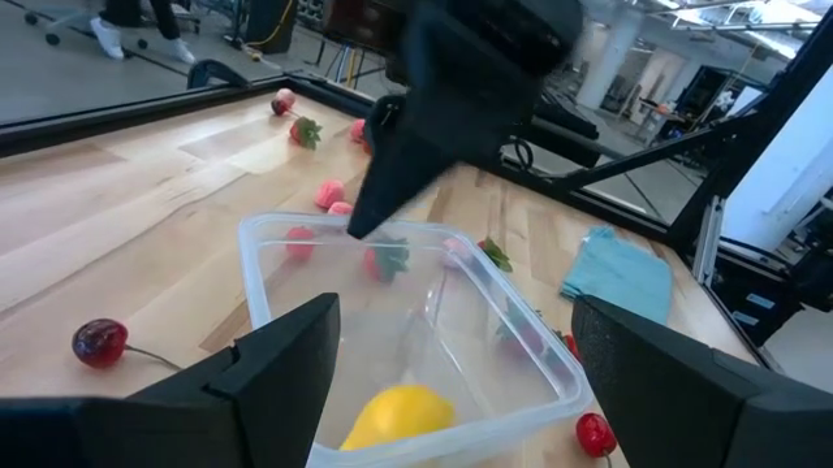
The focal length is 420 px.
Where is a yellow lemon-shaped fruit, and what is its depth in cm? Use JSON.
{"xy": [406, 411], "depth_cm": 20.7}
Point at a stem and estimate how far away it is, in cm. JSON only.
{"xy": [128, 349], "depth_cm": 24.4}
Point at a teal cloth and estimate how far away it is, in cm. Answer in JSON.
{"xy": [617, 273], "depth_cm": 51.4}
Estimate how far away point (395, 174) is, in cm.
16.8
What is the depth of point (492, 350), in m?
0.292
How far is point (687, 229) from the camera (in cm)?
68.6
